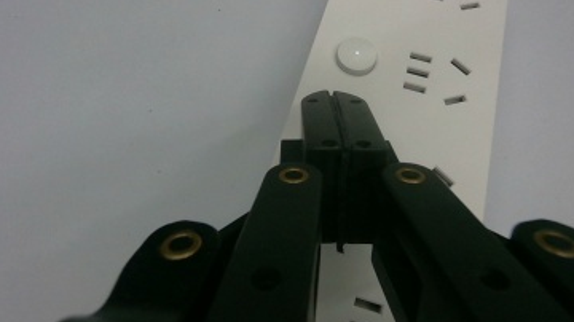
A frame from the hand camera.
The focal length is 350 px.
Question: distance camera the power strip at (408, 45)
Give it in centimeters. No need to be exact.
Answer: Around 13 centimeters.

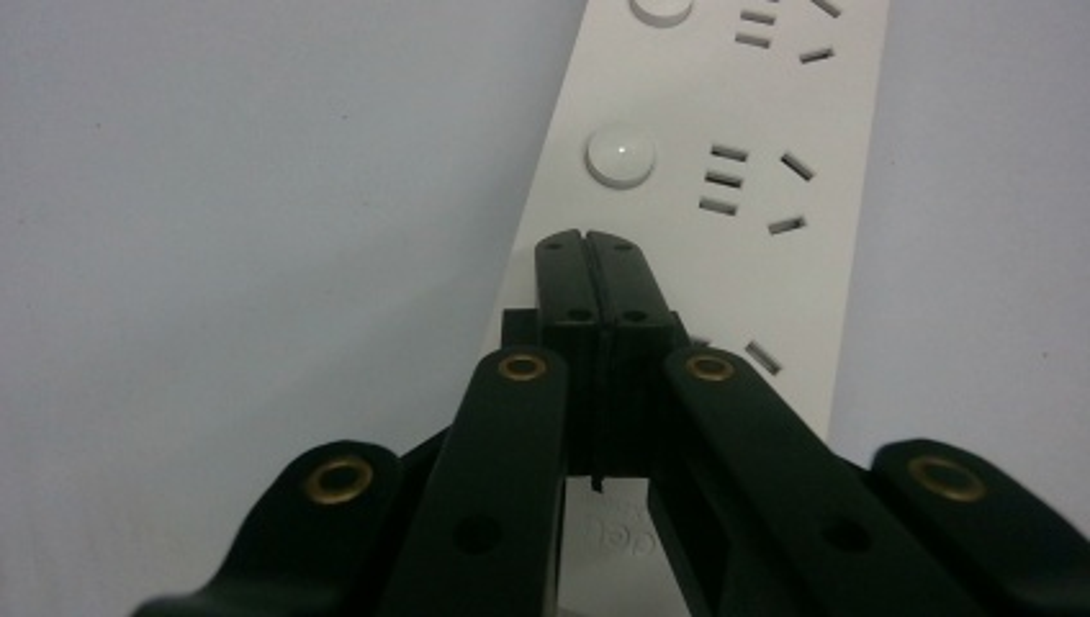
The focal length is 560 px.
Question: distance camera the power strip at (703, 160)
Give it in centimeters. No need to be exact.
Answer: Around 11 centimeters.

